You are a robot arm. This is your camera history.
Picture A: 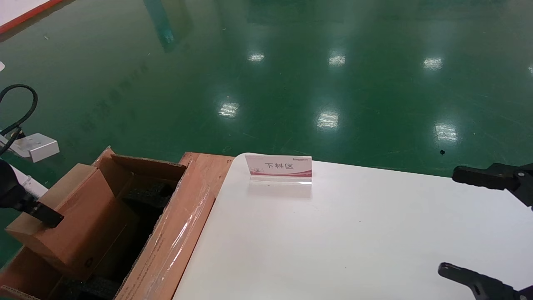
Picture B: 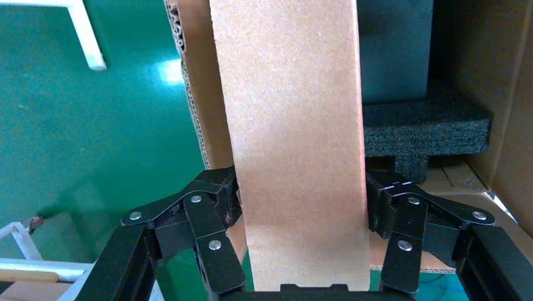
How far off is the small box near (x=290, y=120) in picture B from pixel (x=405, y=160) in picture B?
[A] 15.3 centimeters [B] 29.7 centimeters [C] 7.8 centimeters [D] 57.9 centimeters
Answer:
B
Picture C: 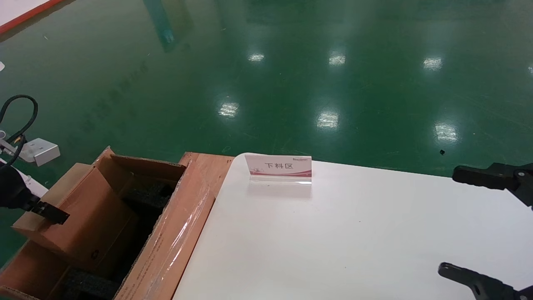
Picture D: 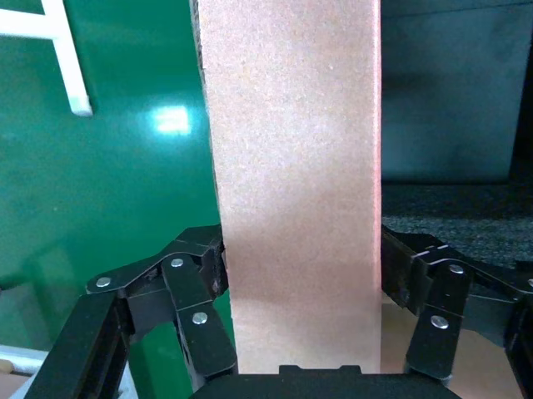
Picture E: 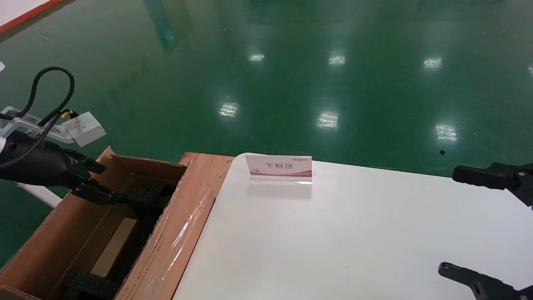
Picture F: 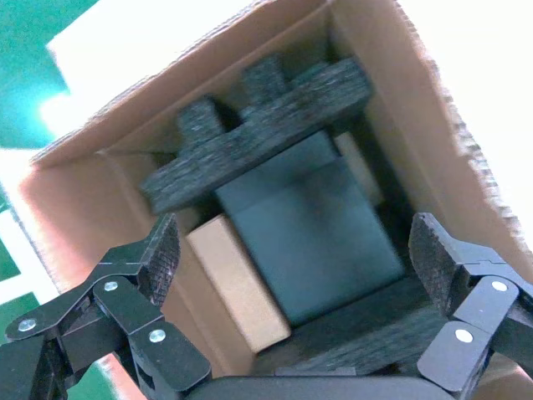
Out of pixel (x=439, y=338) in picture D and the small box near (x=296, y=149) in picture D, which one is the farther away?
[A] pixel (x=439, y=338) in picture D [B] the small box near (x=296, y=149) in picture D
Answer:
B
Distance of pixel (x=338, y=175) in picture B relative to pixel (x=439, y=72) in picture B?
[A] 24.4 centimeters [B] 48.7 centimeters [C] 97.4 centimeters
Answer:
B
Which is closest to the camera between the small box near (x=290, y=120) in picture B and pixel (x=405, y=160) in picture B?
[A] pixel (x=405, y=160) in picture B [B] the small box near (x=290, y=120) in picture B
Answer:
B
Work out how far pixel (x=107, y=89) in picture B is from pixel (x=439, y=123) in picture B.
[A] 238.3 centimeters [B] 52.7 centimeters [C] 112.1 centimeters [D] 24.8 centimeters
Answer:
C
